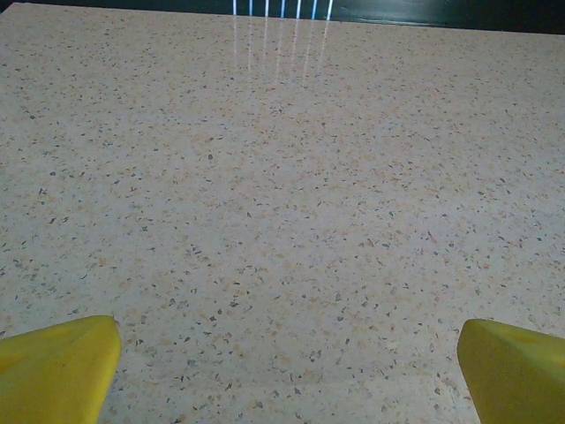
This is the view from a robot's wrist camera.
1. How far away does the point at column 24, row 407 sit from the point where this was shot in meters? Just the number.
0.062
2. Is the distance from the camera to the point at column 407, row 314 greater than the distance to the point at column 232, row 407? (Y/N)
Y
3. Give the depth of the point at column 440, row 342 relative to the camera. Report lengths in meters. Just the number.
0.167
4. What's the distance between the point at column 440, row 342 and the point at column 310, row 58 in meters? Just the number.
0.284
